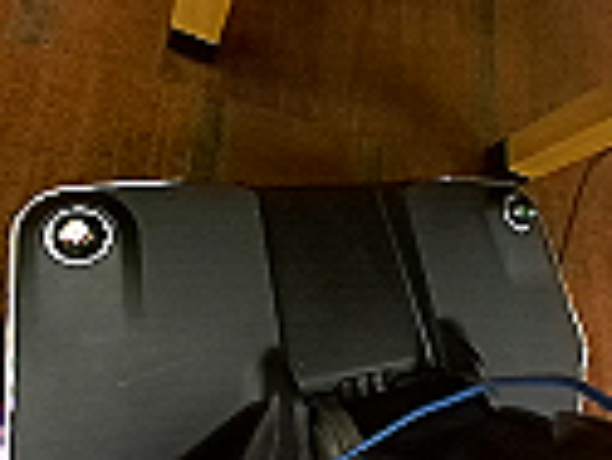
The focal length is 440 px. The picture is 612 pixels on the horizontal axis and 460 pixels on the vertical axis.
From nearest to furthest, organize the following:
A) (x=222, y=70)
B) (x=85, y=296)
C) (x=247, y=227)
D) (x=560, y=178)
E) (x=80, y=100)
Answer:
(x=85, y=296), (x=247, y=227), (x=80, y=100), (x=222, y=70), (x=560, y=178)

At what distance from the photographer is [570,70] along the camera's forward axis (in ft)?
3.972

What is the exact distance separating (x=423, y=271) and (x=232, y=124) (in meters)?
0.446

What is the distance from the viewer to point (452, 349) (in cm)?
50.0

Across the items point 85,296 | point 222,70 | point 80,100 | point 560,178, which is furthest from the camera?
point 560,178

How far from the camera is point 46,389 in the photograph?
38.9 centimetres

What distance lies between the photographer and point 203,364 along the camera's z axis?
426 mm

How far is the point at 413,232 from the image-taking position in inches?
21.42

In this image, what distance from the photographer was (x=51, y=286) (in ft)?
1.340

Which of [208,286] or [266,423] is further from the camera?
[208,286]

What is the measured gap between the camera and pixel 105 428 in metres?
0.393

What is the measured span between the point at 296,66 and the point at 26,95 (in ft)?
1.476

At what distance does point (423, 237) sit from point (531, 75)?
0.855 m

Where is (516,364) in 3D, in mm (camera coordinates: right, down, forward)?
(260, 167, 530)

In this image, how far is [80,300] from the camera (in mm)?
413

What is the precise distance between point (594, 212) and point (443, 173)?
19.12 inches

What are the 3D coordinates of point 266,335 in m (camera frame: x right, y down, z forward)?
(-0.038, 0.105, 0.448)

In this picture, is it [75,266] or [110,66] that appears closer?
[75,266]

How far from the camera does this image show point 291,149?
829 millimetres

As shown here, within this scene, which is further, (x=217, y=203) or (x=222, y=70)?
(x=222, y=70)

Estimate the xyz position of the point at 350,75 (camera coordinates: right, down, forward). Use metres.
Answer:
(0.093, -0.322, 0.922)

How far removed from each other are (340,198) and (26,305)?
0.349m

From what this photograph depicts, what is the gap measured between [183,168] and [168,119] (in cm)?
8.7
